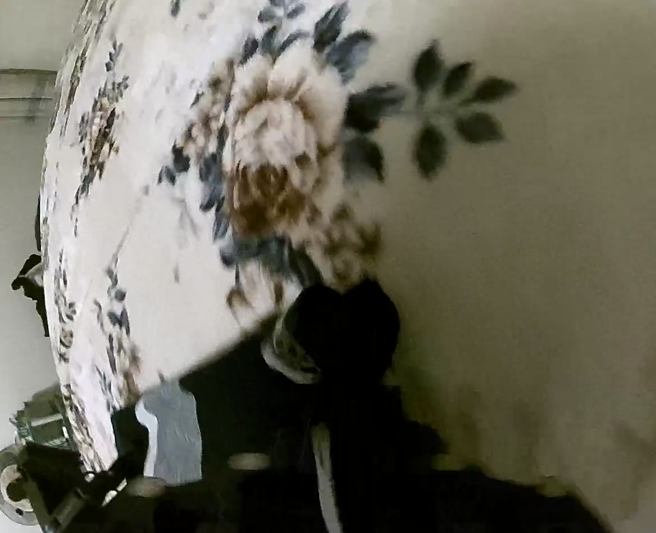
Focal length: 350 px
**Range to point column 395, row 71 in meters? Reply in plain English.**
0.139 metres from the camera.

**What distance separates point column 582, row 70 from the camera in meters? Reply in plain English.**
It's roughly 0.093 metres from the lens.

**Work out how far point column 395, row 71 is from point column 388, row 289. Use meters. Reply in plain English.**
Somewhere around 0.100 metres.

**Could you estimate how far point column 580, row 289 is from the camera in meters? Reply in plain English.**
Estimated at 0.103 metres.

